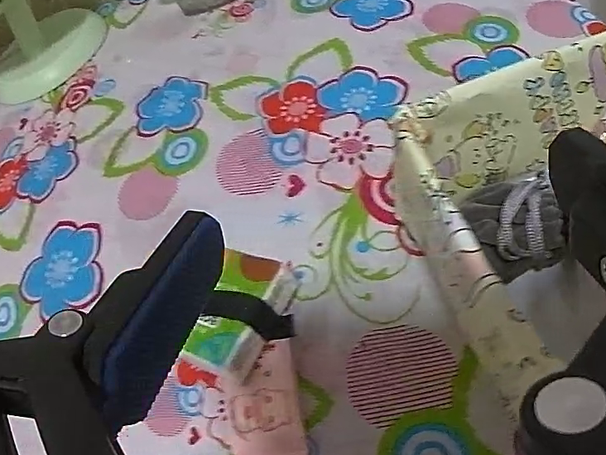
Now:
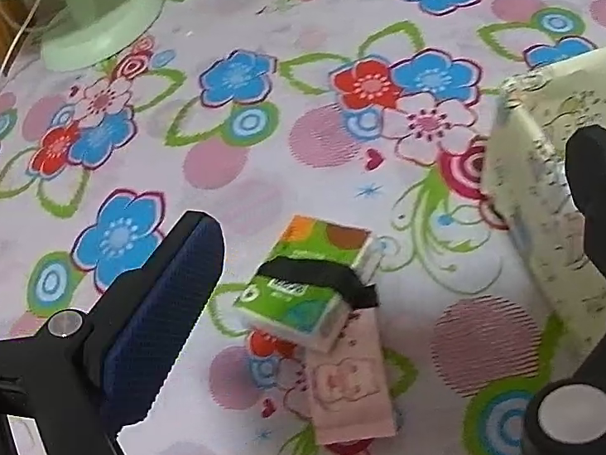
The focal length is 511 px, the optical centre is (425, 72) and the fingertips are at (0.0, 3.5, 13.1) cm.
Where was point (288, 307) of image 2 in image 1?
[203, 339]
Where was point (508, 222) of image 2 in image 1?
[423, 249]
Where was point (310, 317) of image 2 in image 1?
[222, 350]
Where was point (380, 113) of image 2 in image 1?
[304, 137]
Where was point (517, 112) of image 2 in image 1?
[406, 143]
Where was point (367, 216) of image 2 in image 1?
[286, 245]
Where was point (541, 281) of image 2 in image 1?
[456, 310]
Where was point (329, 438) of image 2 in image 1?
out of view
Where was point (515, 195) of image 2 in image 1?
[419, 225]
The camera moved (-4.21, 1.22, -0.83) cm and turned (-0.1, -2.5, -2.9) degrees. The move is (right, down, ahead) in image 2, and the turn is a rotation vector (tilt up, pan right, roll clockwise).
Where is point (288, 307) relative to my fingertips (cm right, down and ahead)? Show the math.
In image 1: (203, 339)
Lens distortion: too large to triangulate
Depth ≈ 23.2 cm
Right of the camera ≈ -6.9 cm
Down from the camera ≈ 11.8 cm
From the fingertips = (right, down, depth) - fingertips = (-6.9, 11.8, 23.2) - (0.0, 3.5, 13.1) = (-6.9, 8.3, 10.1) cm
Would the fingertips close on that exact spot? no
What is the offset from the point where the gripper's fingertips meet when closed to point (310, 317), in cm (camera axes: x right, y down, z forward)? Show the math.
In image 1: (222, 350)
Lens distortion: too large to triangulate
Depth ≈ 22.4 cm
Right of the camera ≈ -5.6 cm
Down from the camera ≈ 11.9 cm
From the fingertips = (right, down, depth) - fingertips = (-5.6, 11.9, 22.4) - (0.0, 3.5, 13.1) = (-5.6, 8.4, 9.3) cm
Would the fingertips close on that exact spot? no
